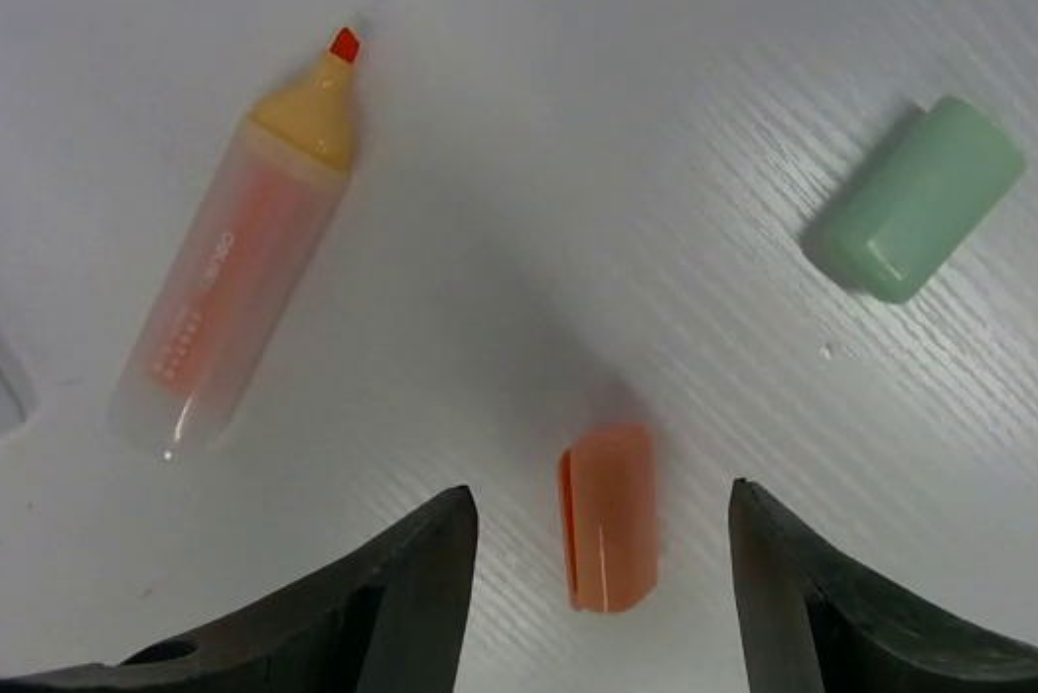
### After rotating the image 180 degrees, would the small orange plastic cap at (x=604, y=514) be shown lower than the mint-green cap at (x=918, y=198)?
no

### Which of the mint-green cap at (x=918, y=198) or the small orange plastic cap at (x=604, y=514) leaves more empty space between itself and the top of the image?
the small orange plastic cap

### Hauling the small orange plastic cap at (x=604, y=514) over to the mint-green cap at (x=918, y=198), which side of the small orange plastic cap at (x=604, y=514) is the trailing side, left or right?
left

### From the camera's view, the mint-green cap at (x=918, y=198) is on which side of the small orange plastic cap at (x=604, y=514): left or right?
right

